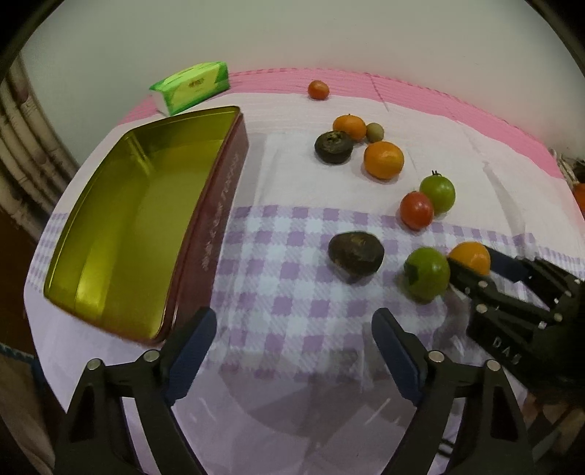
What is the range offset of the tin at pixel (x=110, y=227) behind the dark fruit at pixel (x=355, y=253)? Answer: approximately 54 mm
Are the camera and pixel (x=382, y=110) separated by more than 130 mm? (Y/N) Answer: Y
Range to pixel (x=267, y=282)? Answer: approximately 160 mm
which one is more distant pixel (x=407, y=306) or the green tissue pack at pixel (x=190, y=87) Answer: the green tissue pack at pixel (x=190, y=87)
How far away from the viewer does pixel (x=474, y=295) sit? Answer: approximately 109 mm
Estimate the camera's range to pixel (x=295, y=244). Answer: approximately 174 mm
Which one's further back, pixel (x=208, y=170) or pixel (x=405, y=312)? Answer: pixel (x=208, y=170)
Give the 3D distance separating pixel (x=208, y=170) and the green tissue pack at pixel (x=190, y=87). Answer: approximately 225 mm
